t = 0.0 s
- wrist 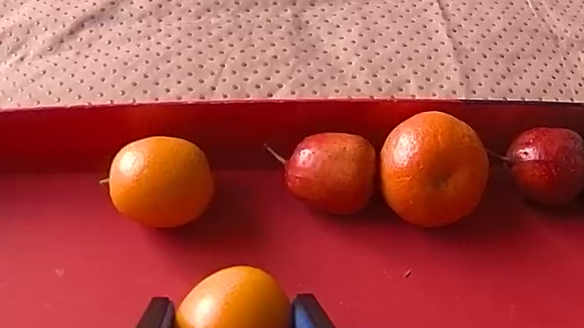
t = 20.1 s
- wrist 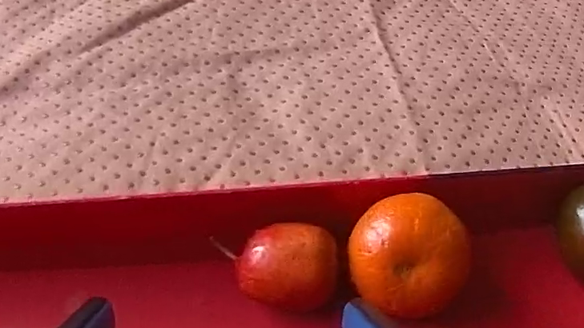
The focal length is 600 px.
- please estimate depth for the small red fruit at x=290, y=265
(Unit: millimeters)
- I'd estimate 180 millimeters.
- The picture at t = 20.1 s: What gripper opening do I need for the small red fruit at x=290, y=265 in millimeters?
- Around 34 millimeters across.
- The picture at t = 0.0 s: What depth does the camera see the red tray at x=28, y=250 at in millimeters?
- Its depth is about 212 millimeters.
